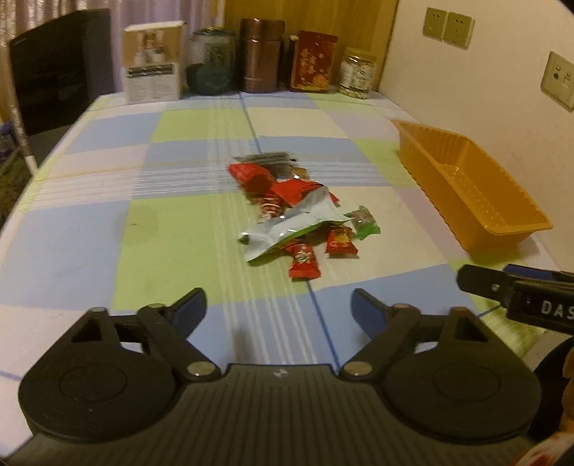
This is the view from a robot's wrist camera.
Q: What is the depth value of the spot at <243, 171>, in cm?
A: It's roughly 29.9 cm from the lens.
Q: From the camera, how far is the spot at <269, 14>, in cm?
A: About 53.7 cm.
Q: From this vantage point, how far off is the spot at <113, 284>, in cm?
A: About 20.6 cm from the camera.
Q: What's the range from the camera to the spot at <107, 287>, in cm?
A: Approximately 20.4 cm.
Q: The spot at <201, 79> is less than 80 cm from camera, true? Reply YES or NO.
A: YES
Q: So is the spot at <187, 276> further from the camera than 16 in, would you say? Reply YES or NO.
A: NO
